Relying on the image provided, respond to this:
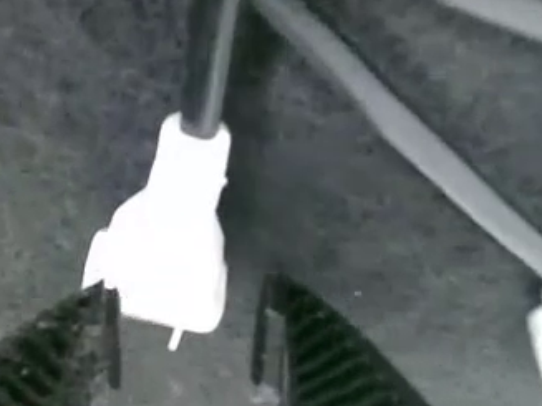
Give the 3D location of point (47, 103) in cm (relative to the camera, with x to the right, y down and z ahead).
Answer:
(-3.4, -1.5, 11.0)

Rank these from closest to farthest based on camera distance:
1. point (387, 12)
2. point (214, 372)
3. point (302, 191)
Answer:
point (387, 12) → point (302, 191) → point (214, 372)

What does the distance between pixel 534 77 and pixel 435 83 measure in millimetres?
12

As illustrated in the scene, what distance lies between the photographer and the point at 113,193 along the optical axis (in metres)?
0.12

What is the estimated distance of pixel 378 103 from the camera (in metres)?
0.11

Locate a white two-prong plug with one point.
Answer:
[166, 244]

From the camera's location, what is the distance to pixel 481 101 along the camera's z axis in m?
0.11

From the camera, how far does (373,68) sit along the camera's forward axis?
0.10 m

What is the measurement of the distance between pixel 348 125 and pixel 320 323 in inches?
1.23

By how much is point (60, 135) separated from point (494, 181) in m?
0.07

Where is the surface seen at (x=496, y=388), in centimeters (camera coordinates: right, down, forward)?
(4.4, 3.7, 15.8)

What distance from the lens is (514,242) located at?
0.12 metres

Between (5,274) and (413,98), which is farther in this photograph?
(5,274)

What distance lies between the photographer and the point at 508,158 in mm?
115

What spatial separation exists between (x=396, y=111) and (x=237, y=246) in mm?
39

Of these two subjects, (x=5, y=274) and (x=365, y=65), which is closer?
(x=365, y=65)

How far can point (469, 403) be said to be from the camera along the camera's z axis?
163 millimetres

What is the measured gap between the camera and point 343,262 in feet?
0.44
